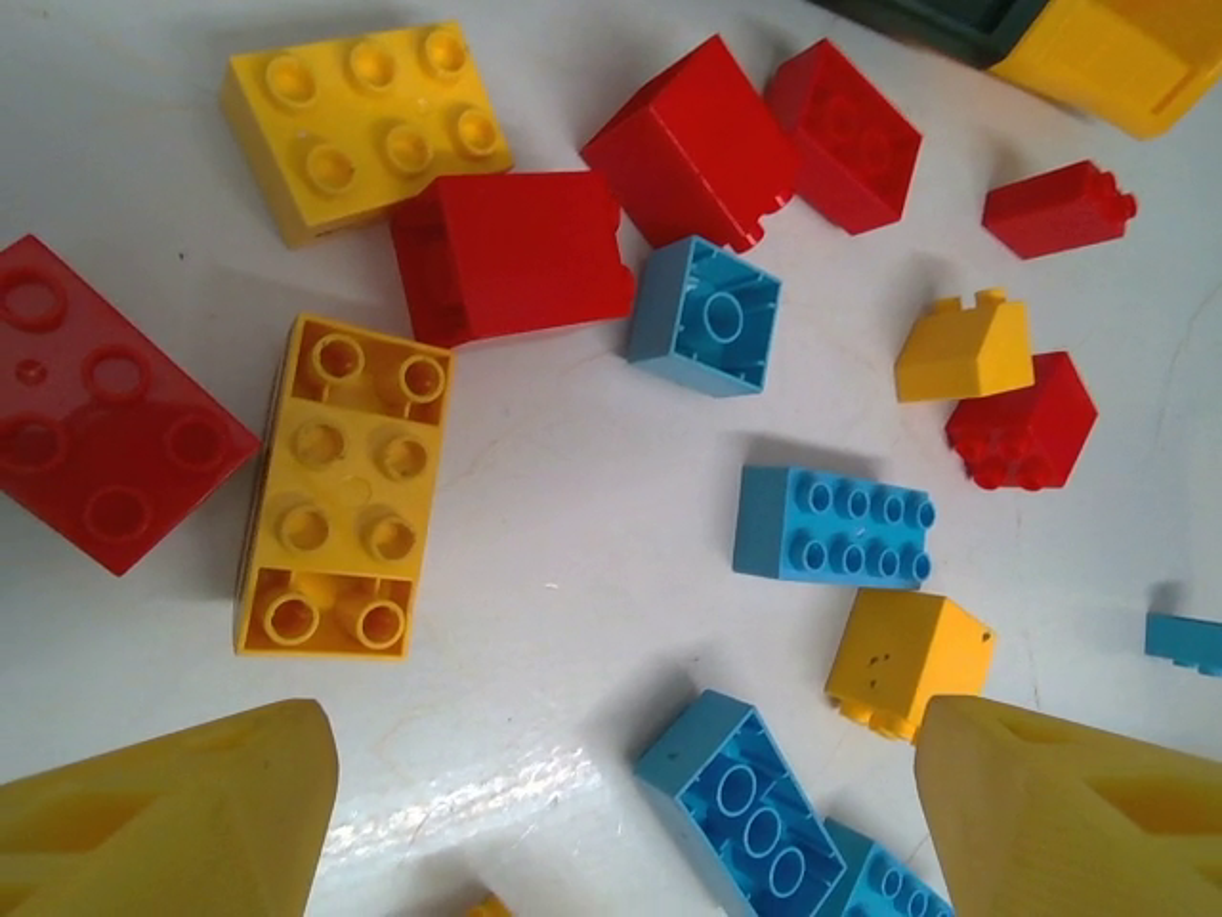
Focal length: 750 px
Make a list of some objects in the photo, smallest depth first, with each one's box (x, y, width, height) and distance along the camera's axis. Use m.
- red toy brick: [0, 235, 260, 340], 0.122 m
- yellow toy brick: [237, 315, 214, 344], 0.141 m
- yellow toy brick: [220, 23, 292, 223], 0.142 m
- red toy brick: [391, 172, 243, 176], 0.145 m
- red toy brick: [582, 36, 216, 216], 0.174 m
- blue toy brick: [628, 237, 153, 160], 0.188 m
- blue toy brick: [636, 690, 208, 227], 0.188 m
- blue toy brick: [733, 466, 203, 122], 0.208 m
- red toy brick: [766, 40, 156, 195], 0.220 m
- yellow toy brick: [825, 588, 170, 153], 0.227 m
- yellow toy brick: [895, 288, 140, 115], 0.245 m
- red toy brick: [945, 352, 153, 139], 0.253 m
- red toy brick: [981, 160, 157, 100], 0.263 m
- yellow toy brick: [991, 0, 231, 139], 0.278 m

